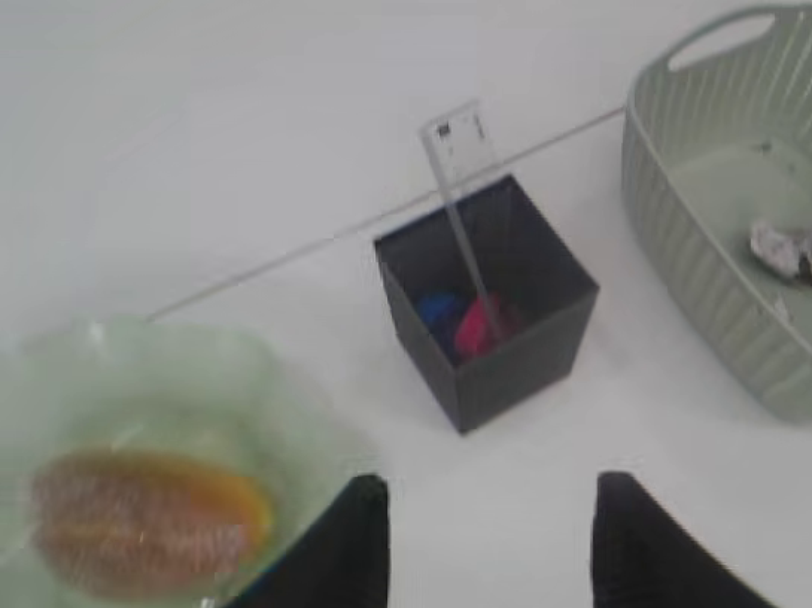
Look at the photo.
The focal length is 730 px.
* **width across the bread:** 64mm
* **line length the plate at column 106, row 373 to the ruler at column 464, row 207:** 196mm
